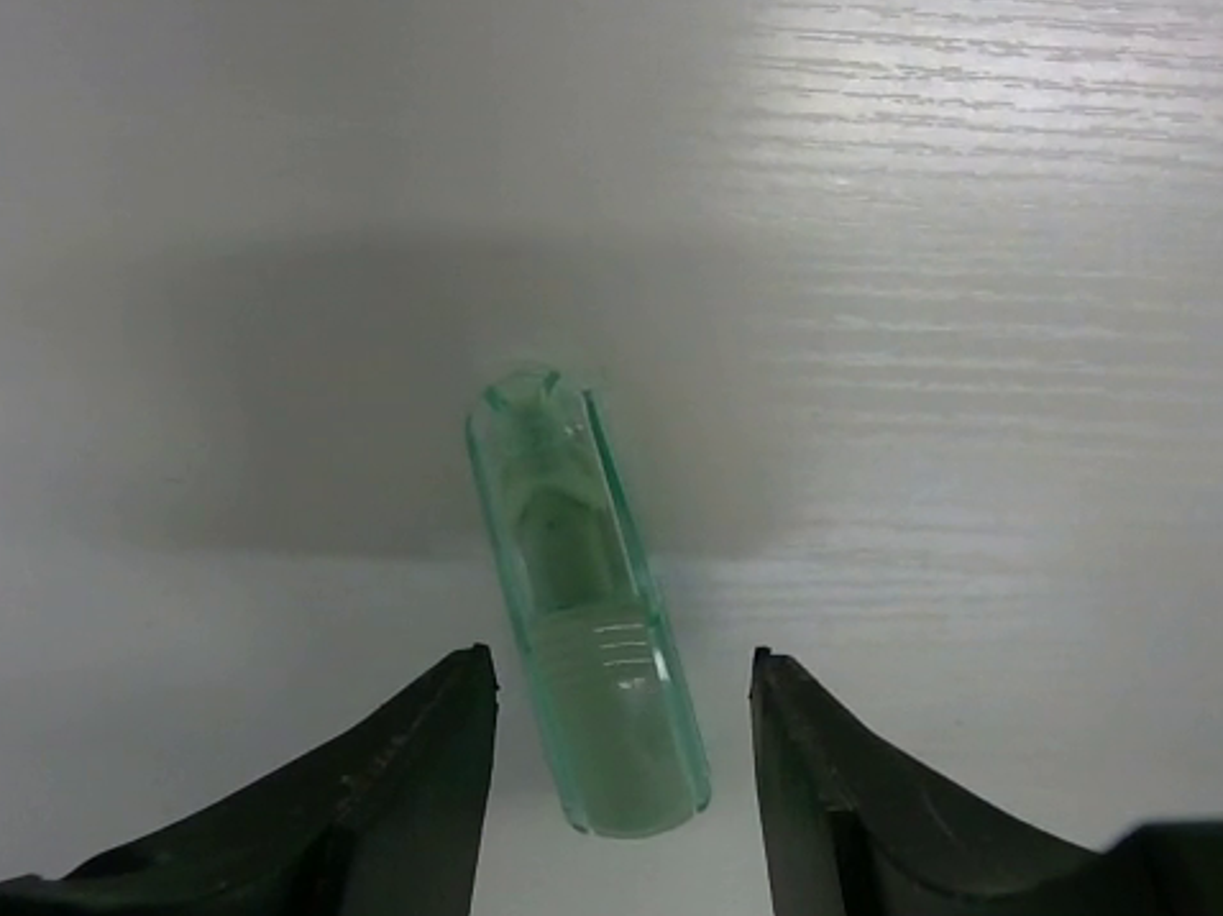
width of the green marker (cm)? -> 2.4
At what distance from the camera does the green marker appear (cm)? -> 16.0
